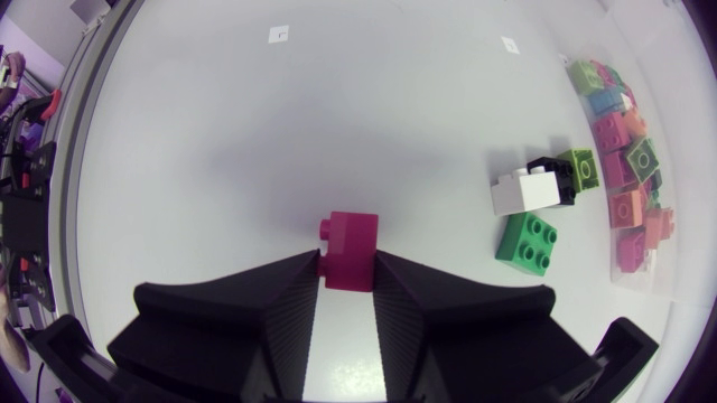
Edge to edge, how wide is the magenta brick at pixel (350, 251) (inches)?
0.8 inches
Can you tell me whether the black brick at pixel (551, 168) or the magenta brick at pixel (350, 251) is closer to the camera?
the magenta brick
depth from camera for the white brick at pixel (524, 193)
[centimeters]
11.2 centimeters
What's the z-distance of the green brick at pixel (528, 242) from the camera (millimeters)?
119 millimeters
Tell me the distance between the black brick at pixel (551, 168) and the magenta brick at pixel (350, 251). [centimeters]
13.8 centimeters
